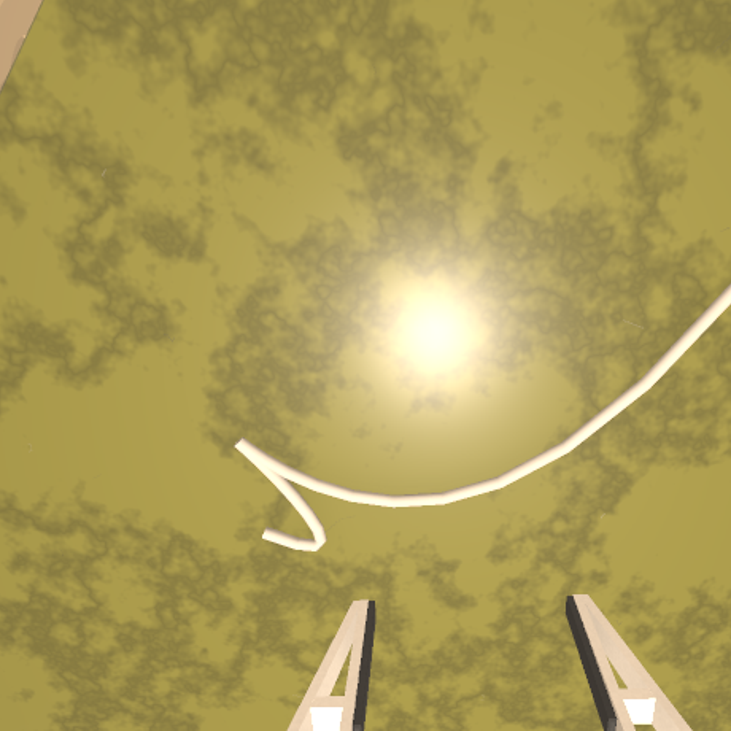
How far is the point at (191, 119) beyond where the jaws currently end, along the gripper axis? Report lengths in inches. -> Approximately 4.8 in.
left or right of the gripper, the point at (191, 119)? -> Left for the point at (191, 119).
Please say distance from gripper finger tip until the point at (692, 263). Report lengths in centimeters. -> About 18.1 cm straight-line.
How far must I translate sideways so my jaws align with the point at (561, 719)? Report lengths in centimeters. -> About 7.3 cm to the right.
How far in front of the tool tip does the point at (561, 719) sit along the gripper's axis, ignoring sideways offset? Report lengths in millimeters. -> That'd be 118 mm.
